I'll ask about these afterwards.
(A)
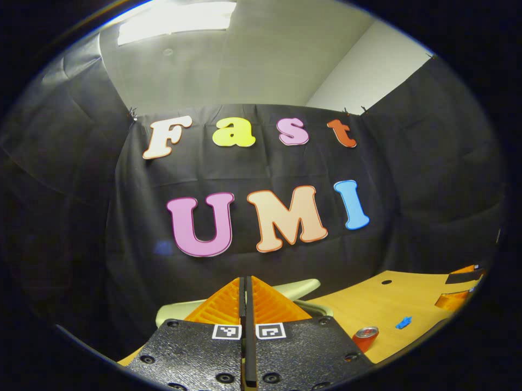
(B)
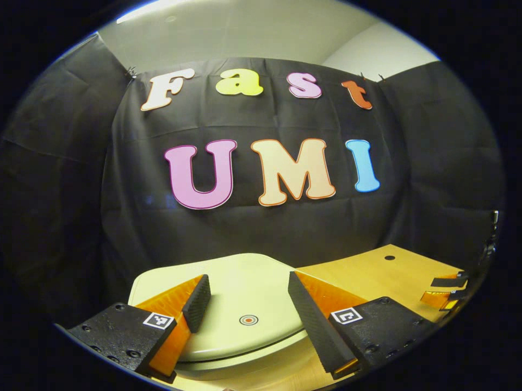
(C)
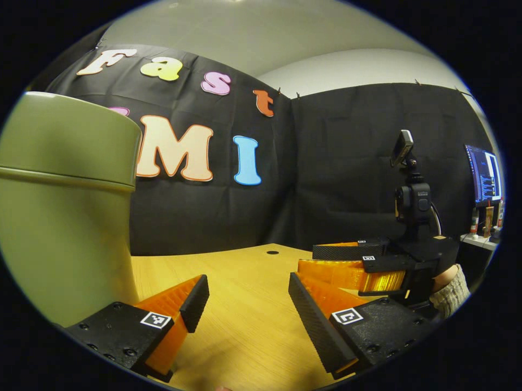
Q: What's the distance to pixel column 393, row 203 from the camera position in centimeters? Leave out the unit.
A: 73.1
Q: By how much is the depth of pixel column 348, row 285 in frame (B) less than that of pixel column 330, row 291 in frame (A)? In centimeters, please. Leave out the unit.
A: 19.4
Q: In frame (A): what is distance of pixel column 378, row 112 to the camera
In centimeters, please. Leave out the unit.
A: 88.4
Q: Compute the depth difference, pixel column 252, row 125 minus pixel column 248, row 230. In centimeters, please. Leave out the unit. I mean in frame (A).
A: 23.0
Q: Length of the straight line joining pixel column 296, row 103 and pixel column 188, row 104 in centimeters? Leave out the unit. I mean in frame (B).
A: 50.3
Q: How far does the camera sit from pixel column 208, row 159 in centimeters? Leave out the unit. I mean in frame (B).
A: 63.8
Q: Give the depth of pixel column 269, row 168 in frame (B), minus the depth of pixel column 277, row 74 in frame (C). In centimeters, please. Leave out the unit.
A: -85.2
